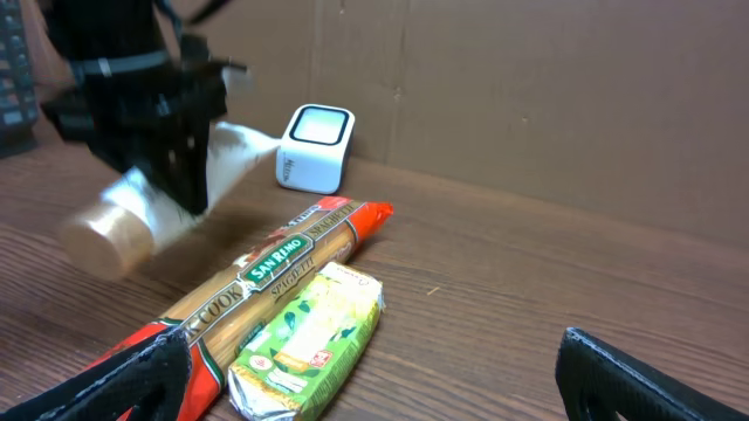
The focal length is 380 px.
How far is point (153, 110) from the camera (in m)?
0.232
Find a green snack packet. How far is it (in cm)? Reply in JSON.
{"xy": [293, 366], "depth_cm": 24.7}
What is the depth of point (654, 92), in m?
0.483
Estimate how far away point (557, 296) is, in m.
0.386
